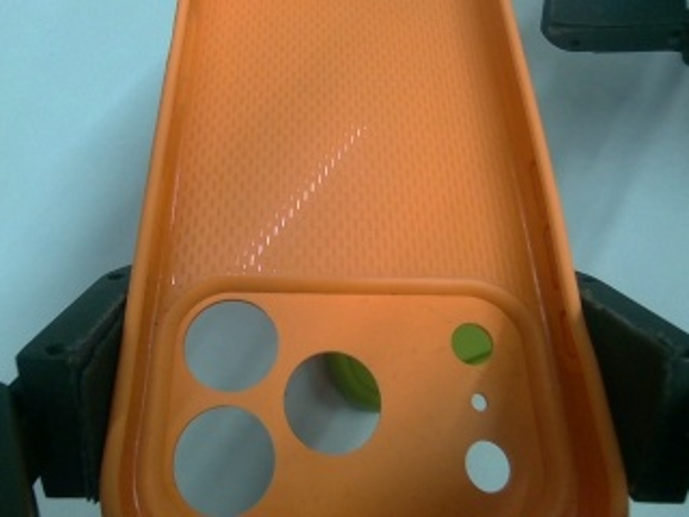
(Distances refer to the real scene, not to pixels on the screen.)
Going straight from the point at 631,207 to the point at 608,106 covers 48 millimetres.
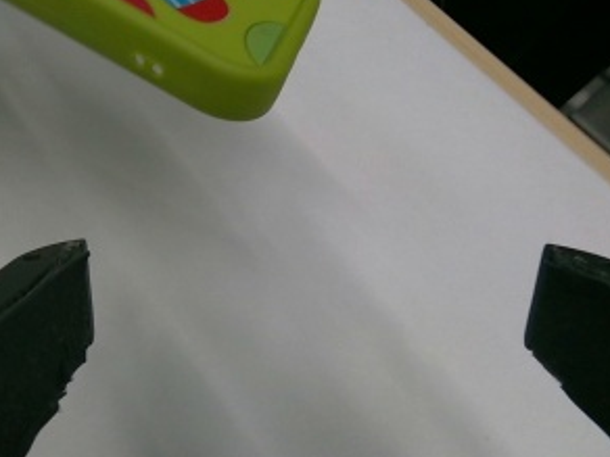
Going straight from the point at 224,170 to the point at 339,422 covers 112 millimetres.
